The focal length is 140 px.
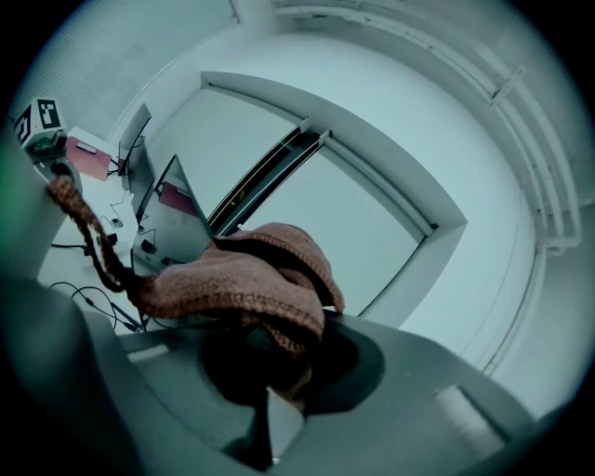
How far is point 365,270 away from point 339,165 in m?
0.507

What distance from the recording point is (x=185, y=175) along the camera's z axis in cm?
68.0

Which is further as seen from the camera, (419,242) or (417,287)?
(419,242)

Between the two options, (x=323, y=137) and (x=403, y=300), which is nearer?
(x=403, y=300)

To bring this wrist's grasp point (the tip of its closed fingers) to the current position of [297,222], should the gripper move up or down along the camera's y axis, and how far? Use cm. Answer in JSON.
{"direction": "up", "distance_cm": 11.7}

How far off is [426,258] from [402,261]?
11.4 centimetres

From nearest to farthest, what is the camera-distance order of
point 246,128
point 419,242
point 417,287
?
point 417,287 < point 419,242 < point 246,128

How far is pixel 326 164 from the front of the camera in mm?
636

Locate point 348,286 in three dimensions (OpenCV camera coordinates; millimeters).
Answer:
(220, 221, 581)

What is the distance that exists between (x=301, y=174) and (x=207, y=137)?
26.71 inches

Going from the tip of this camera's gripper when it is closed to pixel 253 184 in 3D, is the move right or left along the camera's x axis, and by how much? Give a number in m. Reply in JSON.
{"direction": "left", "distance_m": 0.232}

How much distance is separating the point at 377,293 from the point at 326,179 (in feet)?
1.897

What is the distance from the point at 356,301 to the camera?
572mm

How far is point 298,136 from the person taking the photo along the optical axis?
0.669 meters

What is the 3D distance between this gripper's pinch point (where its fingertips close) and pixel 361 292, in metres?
0.582

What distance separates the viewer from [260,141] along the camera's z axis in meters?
0.639

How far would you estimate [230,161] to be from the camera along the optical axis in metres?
0.649

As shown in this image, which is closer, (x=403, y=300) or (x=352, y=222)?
(x=403, y=300)

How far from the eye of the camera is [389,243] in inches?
22.76

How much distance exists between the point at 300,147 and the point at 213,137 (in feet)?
1.815

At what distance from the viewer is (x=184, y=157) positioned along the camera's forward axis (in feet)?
2.285

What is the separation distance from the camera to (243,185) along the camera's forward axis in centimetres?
65.9

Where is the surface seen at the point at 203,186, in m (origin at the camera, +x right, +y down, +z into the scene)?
(-0.520, -0.276, 0.656)

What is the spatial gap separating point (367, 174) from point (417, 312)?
608 mm

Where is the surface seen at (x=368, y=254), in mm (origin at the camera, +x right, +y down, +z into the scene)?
(313, 78, 584)

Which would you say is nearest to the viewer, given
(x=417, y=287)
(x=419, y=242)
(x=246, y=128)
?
(x=417, y=287)

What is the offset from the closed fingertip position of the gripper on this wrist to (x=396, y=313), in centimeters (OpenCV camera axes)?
(35.7, 22.1, 29.6)
